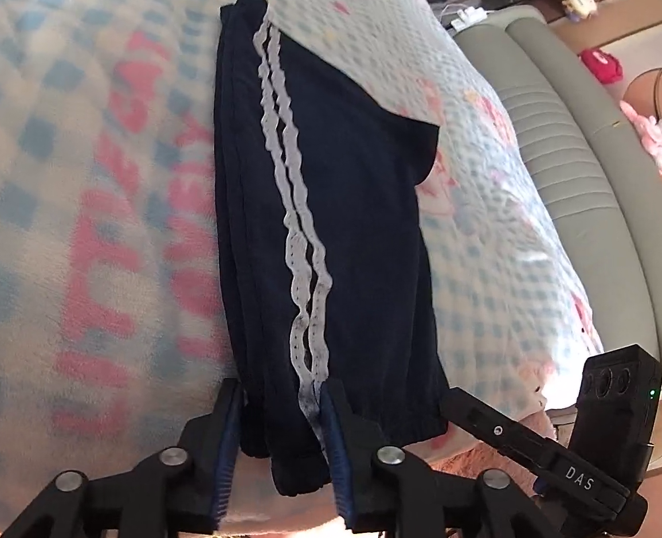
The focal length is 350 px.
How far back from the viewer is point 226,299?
0.13 metres

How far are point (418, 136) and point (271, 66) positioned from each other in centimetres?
14.7

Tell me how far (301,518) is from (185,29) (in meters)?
0.30

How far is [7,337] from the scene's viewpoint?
6.5 cm

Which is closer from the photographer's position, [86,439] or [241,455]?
[86,439]

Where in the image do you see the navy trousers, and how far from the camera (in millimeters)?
(326, 216), 176 millimeters

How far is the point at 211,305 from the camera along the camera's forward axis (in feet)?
0.41

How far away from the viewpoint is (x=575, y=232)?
0.81 m

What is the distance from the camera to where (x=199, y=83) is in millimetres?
156

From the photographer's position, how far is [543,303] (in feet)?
1.50

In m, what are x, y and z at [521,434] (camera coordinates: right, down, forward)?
(0.107, 0.084, 0.156)

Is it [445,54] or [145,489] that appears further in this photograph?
[445,54]

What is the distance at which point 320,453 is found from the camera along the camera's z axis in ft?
0.41

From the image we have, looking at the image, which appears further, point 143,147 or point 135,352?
point 143,147

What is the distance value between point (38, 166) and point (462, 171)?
23.91 inches

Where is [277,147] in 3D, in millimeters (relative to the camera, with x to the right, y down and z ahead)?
(-26, -62, 170)

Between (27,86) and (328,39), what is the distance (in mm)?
333

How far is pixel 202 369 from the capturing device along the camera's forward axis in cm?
11.5
